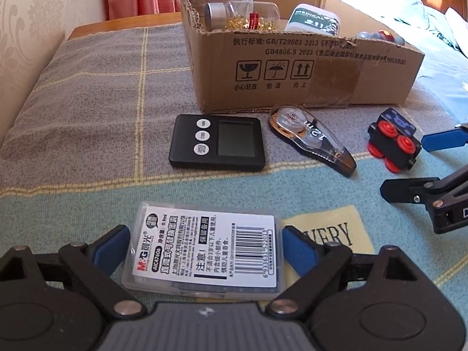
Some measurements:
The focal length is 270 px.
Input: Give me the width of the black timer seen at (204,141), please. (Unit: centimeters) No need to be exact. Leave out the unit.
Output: 7
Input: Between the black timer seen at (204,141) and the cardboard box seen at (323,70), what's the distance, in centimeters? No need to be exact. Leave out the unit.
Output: 12
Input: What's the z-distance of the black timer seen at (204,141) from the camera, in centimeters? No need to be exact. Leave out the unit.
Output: 20
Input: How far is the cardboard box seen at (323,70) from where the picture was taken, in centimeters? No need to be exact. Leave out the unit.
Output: 21
